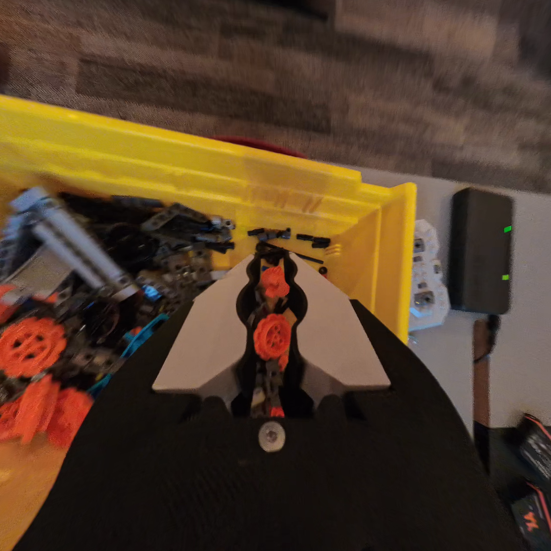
Of the spot at pixel <1, 6> and the spot at pixel <100, 227>, the lower depth value goes to the spot at pixel <100, 227>.
From where the picture was taken, the spot at pixel <7, 169> is about 6.1 inches away.
The photo places the spot at pixel <411, 222> at a depth of 5.3 inches.
The photo places the spot at pixel <323, 98> at a depth of 40.3 inches.
The scene depth at the spot at pixel <397, 231> is 5.6 inches.
